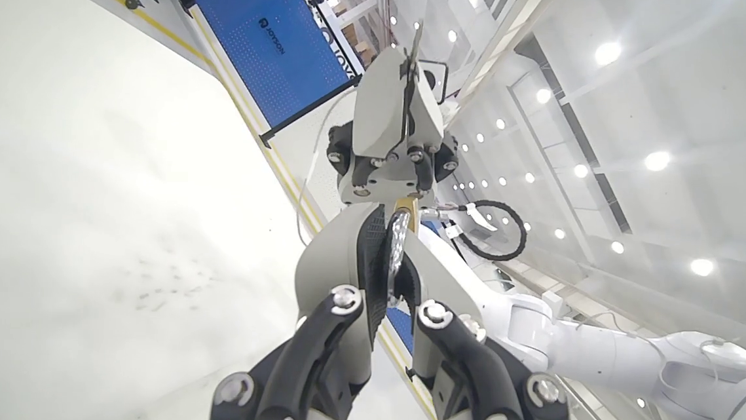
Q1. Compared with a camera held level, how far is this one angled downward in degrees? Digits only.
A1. 4

